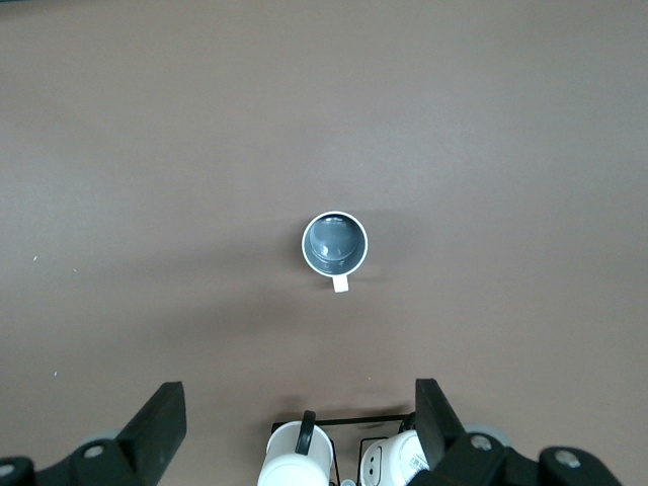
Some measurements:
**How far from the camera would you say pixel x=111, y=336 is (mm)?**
approximately 610 mm

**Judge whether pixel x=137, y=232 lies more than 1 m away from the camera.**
no

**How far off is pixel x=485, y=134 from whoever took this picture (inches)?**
approximately 22.1 in

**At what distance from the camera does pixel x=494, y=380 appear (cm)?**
approximately 60.7 cm

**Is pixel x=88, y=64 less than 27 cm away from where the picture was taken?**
no

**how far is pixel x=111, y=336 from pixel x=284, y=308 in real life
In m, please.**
approximately 0.276 m

